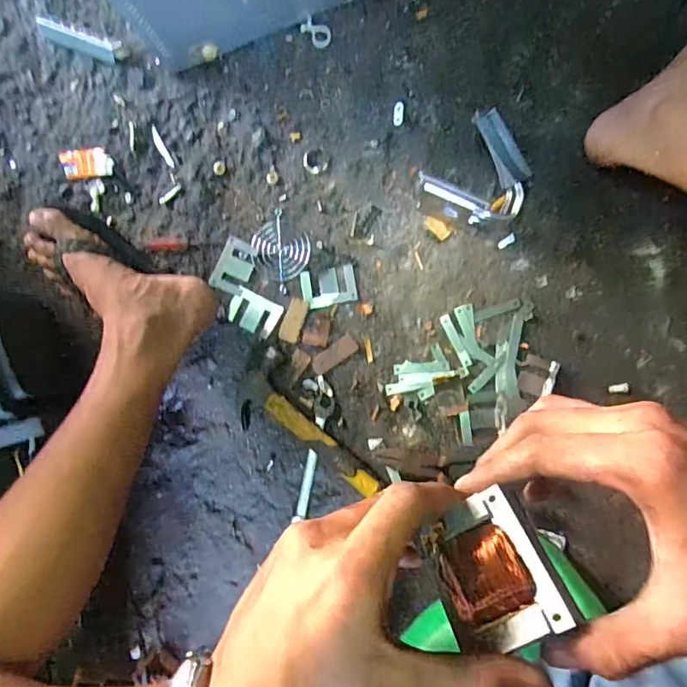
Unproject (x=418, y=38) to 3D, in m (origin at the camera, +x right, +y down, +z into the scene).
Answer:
(0.091, -0.371, 0.655)

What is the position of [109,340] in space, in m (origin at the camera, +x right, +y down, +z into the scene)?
(-0.246, -0.003, 0.540)

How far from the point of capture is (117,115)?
68.4 cm

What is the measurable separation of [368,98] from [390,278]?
22.4 centimetres

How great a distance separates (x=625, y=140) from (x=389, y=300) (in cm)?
29.3

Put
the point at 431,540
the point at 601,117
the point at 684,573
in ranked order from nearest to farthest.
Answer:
1. the point at 684,573
2. the point at 431,540
3. the point at 601,117

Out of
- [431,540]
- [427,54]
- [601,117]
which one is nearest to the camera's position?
[431,540]

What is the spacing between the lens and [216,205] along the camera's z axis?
664 millimetres

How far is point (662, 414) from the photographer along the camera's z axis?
9.14 inches

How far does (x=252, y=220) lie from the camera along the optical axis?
2.148ft

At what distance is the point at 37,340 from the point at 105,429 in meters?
0.175

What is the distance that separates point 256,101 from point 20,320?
387mm

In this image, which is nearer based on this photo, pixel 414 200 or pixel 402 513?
pixel 402 513

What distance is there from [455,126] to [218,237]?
1.048 ft

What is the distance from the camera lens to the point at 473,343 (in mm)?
622

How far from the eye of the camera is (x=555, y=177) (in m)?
0.628

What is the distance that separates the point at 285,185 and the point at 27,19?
420 mm

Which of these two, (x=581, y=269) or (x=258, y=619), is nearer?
(x=258, y=619)

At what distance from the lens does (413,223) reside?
63.3 centimetres

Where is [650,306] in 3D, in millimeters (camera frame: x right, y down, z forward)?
(353, -42, 611)

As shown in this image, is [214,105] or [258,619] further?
[214,105]

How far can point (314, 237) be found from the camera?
64.5 cm

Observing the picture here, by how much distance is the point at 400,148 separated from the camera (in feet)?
2.111
